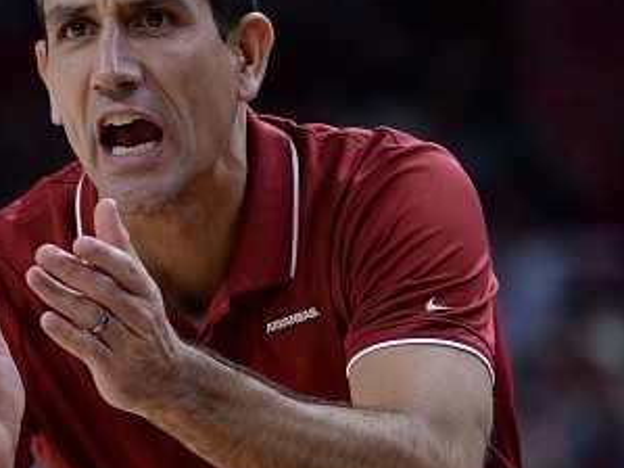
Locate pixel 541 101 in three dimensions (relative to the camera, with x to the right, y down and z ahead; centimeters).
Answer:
(123, -71, 2333)

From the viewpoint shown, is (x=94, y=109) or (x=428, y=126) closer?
(x=94, y=109)

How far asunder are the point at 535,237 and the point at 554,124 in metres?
2.49

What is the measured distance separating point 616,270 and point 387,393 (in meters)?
13.5

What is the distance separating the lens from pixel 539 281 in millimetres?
20122

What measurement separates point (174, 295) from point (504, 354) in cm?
63

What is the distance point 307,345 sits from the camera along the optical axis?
772 centimetres

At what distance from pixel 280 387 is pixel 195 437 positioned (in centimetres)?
32

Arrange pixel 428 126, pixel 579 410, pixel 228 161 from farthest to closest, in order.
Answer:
pixel 428 126 > pixel 579 410 > pixel 228 161

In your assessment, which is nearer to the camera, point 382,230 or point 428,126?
point 382,230

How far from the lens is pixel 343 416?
6763 millimetres

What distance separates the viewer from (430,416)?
697 cm

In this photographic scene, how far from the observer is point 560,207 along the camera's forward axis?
70.9 feet

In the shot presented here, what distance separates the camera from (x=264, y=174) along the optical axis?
8072 mm

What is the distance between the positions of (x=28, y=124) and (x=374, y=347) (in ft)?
52.2

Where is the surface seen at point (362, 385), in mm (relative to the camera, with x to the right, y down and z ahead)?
(83, 251, 7213)

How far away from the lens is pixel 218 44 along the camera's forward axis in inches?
309

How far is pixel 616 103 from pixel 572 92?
1.01 feet

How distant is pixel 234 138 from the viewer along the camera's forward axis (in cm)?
812

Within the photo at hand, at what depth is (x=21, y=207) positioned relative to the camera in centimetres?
827

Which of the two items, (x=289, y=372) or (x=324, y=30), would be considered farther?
(x=324, y=30)

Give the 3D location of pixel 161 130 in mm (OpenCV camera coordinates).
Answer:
(-264, -181, 7628)

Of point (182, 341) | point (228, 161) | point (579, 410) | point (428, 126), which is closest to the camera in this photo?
point (182, 341)
